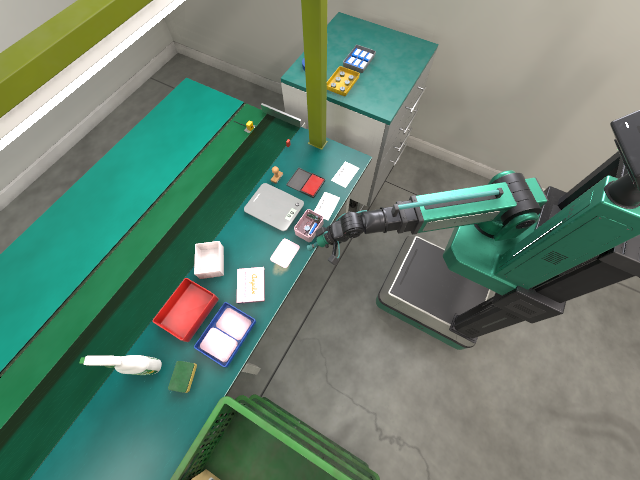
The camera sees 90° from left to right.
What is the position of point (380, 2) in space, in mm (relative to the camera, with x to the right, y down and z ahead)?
(333, -1306, 1770)

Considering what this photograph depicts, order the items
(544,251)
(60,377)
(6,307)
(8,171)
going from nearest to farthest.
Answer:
(544,251) < (60,377) < (6,307) < (8,171)

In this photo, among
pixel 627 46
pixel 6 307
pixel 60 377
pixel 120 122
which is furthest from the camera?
pixel 120 122

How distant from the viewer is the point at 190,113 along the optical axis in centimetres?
165.5

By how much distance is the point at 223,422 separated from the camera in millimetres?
1166

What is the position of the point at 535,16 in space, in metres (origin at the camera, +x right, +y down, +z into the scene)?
(0.992, -1.029, 1.482)

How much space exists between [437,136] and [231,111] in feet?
4.775

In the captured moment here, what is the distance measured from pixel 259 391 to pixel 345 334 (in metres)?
0.576

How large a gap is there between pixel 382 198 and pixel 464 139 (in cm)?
68.0

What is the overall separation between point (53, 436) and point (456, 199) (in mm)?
1501

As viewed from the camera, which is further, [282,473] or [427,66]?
[427,66]

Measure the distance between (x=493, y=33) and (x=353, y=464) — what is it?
2.158 m

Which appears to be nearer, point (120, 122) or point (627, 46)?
point (627, 46)

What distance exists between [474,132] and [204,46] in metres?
2.324

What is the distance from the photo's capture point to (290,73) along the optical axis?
5.140ft

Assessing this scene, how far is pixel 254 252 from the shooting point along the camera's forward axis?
1328mm

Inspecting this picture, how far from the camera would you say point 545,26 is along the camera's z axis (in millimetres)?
1493

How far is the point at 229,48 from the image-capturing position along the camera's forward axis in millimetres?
2642

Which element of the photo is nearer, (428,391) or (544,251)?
(544,251)

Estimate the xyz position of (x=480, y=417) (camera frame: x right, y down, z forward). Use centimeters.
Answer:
(85.9, 95.0, 172.4)

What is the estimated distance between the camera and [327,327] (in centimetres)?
193.1

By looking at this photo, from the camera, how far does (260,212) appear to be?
1.387 meters

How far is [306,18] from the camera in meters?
1.030
